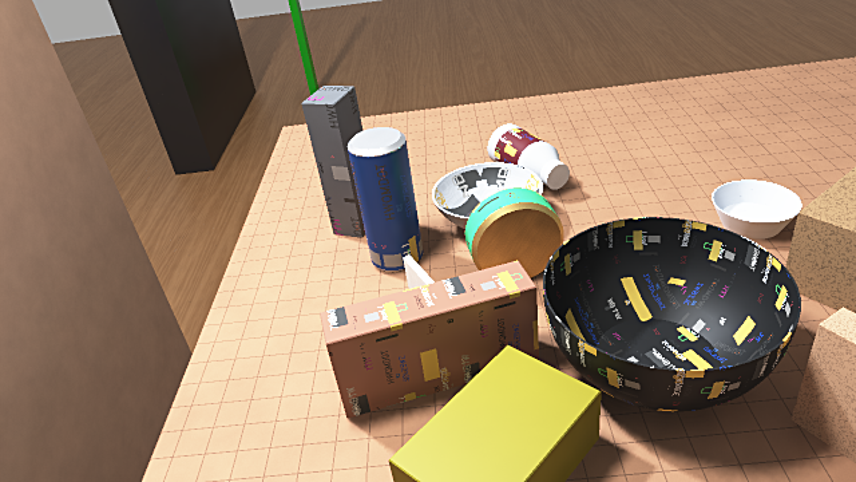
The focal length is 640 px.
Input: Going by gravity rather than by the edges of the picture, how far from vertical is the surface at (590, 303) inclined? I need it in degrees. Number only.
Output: 41
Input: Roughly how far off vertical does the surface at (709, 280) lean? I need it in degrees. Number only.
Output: 29
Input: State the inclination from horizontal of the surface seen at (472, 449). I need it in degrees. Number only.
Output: 0
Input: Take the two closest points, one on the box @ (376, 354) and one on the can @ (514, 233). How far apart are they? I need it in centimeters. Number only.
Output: 6
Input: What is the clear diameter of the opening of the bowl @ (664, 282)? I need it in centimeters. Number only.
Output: 17
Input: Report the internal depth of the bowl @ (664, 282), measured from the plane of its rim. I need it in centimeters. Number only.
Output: 8
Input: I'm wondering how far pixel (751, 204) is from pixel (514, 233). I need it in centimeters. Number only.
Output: 26
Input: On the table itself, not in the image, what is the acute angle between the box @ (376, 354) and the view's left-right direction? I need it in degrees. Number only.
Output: 15
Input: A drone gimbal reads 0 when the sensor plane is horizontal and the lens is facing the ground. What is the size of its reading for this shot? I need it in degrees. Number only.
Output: 56
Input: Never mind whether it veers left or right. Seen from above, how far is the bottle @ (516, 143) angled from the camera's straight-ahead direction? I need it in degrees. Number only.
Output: 23
